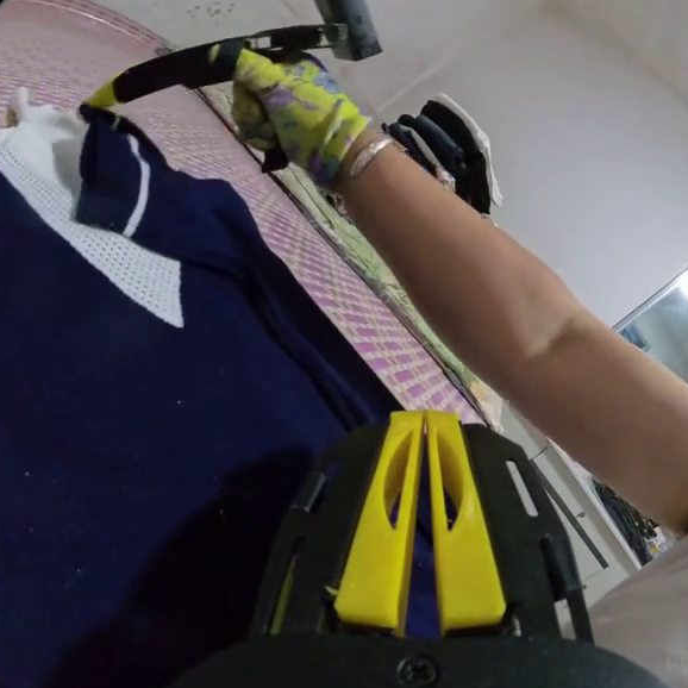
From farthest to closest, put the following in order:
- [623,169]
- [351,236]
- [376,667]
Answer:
[623,169] > [351,236] > [376,667]

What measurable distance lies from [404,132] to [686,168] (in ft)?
7.008

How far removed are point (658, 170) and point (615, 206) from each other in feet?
1.533

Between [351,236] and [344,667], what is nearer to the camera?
[344,667]

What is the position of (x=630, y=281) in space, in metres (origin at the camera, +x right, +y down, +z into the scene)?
(1.783, -0.508, 1.634)

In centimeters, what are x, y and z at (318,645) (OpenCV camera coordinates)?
(-0.8, 5.2, 4.4)

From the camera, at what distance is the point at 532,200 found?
6.198 feet

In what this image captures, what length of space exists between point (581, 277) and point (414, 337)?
1734 mm

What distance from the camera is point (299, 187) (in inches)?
35.46

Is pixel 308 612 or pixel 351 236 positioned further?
pixel 351 236

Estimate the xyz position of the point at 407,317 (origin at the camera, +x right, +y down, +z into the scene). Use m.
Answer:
(0.146, -0.064, 0.781)

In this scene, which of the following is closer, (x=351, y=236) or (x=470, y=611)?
(x=470, y=611)

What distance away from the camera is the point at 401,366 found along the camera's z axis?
0.532 metres

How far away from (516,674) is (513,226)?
2.342 meters

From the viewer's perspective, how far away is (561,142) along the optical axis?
1767 mm

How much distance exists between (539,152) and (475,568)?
2.556 meters

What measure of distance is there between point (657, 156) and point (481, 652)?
9.238 ft

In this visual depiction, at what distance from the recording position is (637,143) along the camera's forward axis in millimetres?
1505

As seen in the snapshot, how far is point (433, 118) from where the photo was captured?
1000 mm

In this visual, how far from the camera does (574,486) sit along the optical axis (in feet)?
4.830

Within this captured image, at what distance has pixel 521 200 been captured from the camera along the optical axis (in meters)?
1.920

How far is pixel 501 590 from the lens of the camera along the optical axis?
5.1 cm

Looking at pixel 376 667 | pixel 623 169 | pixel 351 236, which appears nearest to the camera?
pixel 376 667
